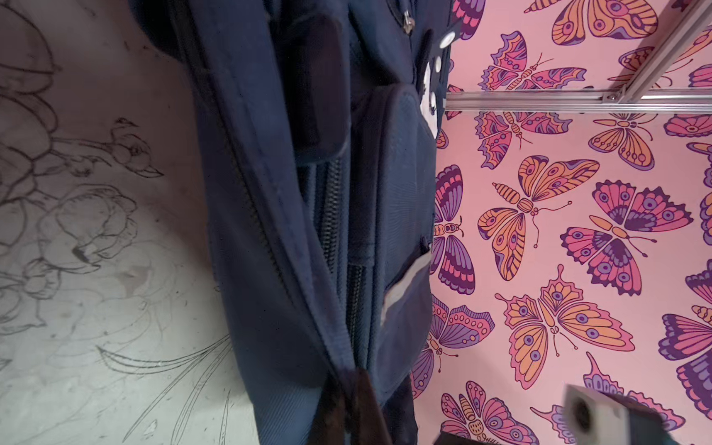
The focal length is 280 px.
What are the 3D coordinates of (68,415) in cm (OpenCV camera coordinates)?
(-11.1, 7.0, 10.3)

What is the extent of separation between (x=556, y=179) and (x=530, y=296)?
0.273 m

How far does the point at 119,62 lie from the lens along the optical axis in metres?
0.103

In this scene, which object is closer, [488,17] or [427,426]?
[488,17]

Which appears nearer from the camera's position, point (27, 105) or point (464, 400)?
point (27, 105)

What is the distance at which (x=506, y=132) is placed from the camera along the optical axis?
0.762 m

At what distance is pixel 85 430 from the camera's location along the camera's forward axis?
0.109m

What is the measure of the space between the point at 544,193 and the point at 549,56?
0.284 metres

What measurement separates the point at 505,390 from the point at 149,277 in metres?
0.770

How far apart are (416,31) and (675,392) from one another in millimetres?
803

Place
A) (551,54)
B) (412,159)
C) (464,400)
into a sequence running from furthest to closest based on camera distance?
(464,400)
(551,54)
(412,159)

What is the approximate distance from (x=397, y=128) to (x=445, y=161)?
0.737 m

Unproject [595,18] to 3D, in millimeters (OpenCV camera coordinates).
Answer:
(435, -345, 526)

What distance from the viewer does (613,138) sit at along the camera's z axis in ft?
2.217

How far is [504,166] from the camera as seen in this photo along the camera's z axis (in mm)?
748

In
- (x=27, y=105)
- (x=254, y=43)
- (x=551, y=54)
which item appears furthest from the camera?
(x=551, y=54)

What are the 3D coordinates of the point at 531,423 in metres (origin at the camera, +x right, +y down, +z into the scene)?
(0.387, 0.417, 0.628)

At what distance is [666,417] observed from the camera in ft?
1.832

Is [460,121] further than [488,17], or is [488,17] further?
[460,121]

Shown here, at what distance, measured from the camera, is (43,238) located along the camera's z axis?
90mm

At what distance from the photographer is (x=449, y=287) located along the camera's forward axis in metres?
0.740

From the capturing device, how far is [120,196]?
4.31 inches

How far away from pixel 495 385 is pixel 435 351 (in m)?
0.147
